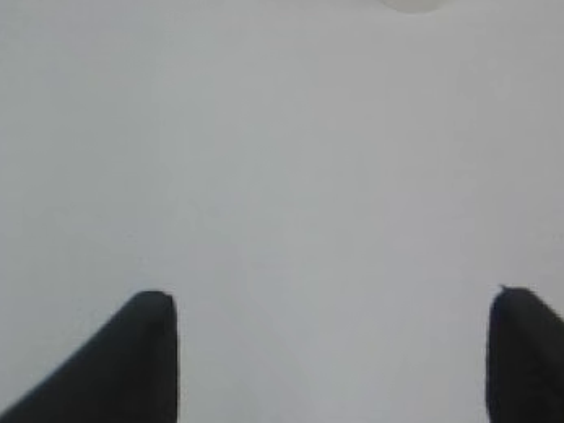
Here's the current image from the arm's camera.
### What's the distance to point x=477, y=166 from the camera position?
about 41.6 centimetres

### depth check: point x=228, y=381 beyond point x=485, y=111? Reply YES or NO.
NO

### Estimate the camera's range to point x=524, y=210.
about 40.0 centimetres

### how far is point x=524, y=210 from point x=82, y=100 in real life
about 24.7 centimetres

### What's the range from the camera to point x=82, y=100?
about 44.9 centimetres

### Depth to point x=41, y=103, please.
about 44.9 centimetres

